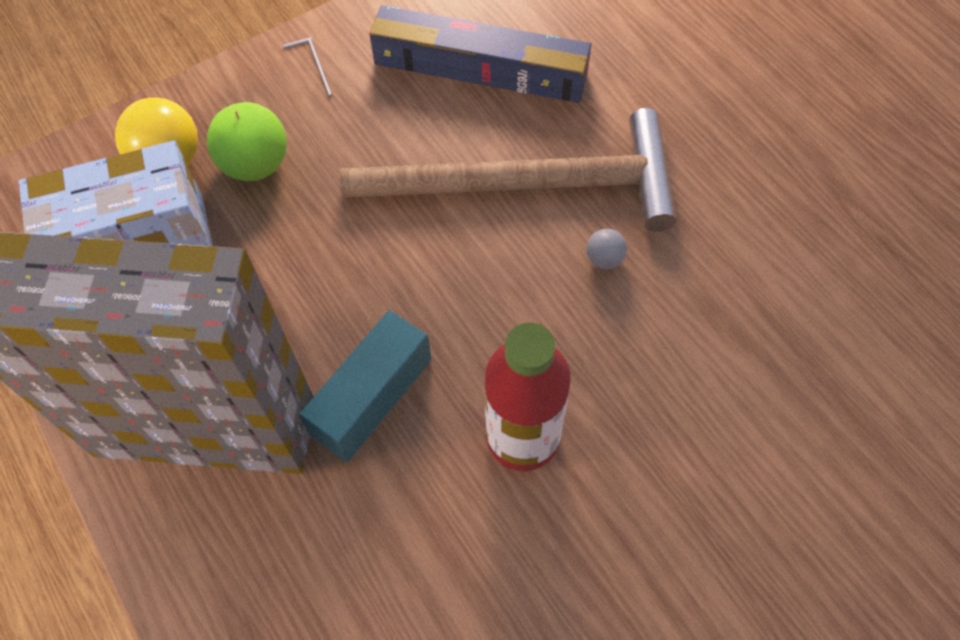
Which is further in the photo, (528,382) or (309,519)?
(309,519)

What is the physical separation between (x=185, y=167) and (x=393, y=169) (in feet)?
0.55

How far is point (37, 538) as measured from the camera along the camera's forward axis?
1578 millimetres

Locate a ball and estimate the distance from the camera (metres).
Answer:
(606, 249), 0.732 metres

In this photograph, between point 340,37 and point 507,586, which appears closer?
point 507,586

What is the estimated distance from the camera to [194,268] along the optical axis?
50.3 cm

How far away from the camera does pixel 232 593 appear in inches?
25.35

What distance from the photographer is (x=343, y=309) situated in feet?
2.44

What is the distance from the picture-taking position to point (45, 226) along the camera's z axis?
69.4 cm

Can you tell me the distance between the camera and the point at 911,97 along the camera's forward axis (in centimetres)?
83.5

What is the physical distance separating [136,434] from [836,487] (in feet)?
1.64

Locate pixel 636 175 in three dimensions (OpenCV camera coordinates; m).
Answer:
(0.132, -0.122, 0.777)

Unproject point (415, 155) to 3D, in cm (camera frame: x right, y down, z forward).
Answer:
(-5.7, -14.6, 81.4)

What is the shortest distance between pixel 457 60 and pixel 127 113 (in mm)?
287

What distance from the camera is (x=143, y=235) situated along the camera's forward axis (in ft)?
2.35

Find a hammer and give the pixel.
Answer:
(538, 174)

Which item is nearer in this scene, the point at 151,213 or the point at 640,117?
the point at 151,213

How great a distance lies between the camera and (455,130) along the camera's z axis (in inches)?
32.54

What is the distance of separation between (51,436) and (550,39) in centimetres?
53.0
